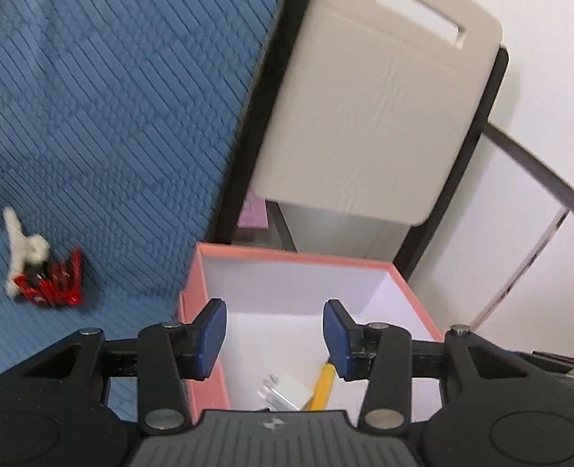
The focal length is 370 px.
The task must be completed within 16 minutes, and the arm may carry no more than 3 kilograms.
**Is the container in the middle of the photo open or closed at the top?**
The container is open at the top.

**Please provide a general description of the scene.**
A white container with a reddish rim holds a few small items, including a white one and a yellow one. A blue textured surface lies to the left with small red and white objects on it, and a pale panel stands behind the container. Dark gripper parts are visible along the bottom edge.

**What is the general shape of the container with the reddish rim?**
Rectangular, like a box

**How far from the camera would you say the spot @ (102, 83) is? Tell me briefly.**
Measured from the camera, the spot @ (102, 83) is 33.2 centimeters away.

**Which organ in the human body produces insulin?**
The pancreas produces insulin.

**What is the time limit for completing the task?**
16 minutes

